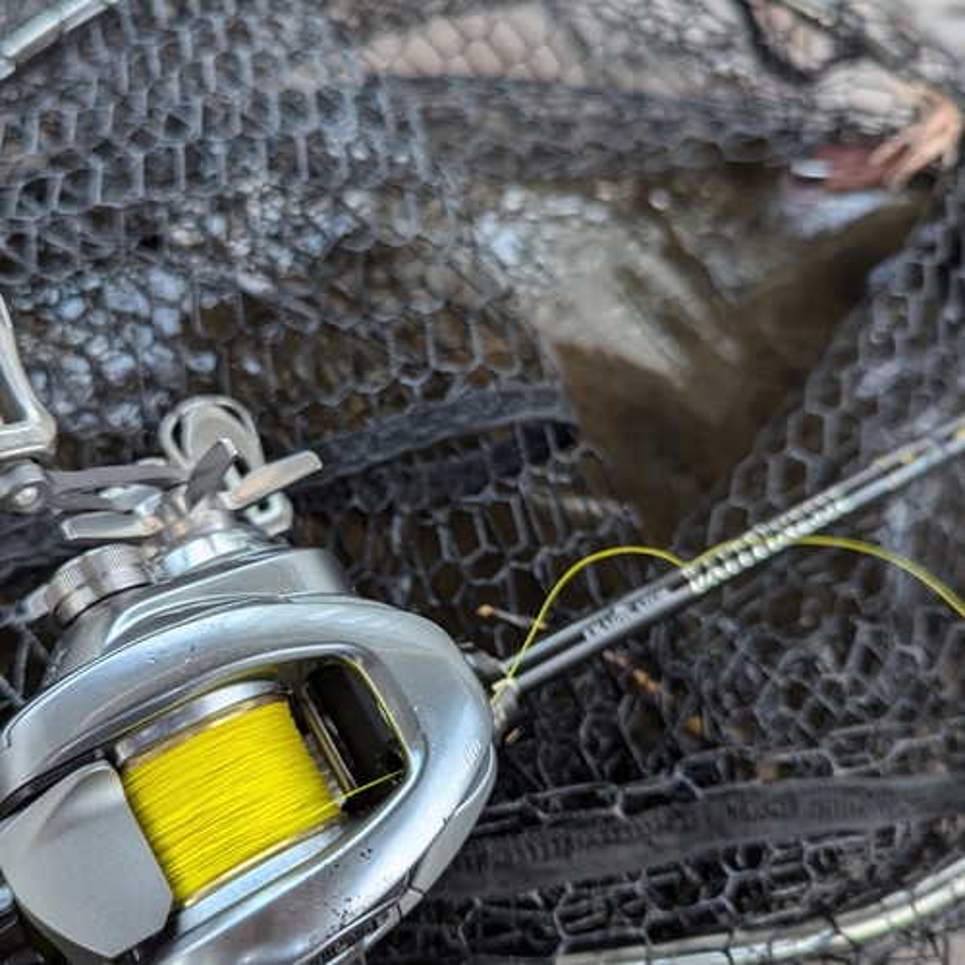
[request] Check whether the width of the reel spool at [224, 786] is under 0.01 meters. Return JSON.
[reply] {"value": false}
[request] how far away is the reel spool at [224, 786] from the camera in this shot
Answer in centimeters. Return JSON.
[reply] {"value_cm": 20.6}
